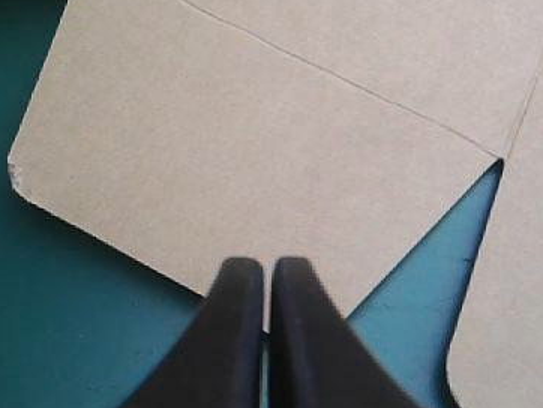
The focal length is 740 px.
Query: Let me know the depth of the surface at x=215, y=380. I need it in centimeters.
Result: 8.5 cm
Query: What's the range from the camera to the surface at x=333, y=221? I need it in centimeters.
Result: 26.4 cm
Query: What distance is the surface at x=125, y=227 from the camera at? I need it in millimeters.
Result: 260 mm
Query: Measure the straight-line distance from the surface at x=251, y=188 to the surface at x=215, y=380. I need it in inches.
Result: 7.3 in
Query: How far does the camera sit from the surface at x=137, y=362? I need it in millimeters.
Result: 245 mm
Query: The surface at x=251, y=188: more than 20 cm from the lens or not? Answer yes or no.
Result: yes
